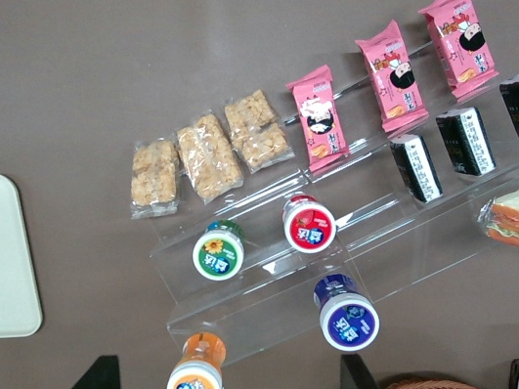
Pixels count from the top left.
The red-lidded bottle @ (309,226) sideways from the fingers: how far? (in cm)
right: 6.4cm

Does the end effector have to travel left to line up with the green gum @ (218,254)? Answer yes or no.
yes

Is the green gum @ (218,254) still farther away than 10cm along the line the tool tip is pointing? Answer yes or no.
yes

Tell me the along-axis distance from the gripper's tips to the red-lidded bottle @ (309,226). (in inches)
10.1in

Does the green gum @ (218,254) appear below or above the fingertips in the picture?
above

